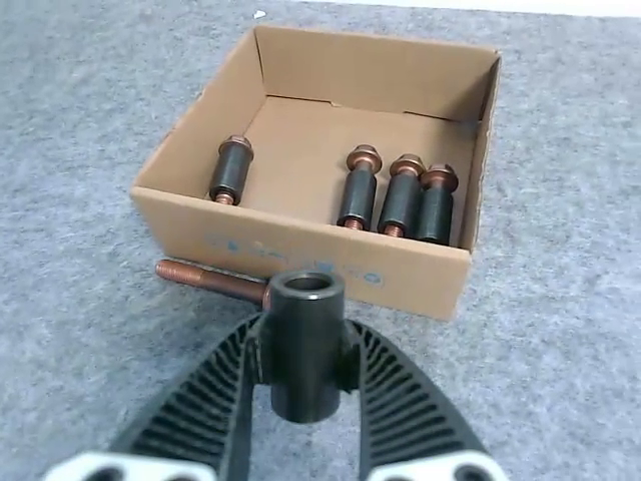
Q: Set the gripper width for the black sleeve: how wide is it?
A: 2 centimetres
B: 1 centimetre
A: A
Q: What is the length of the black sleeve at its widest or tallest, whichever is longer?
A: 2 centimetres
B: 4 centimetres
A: B
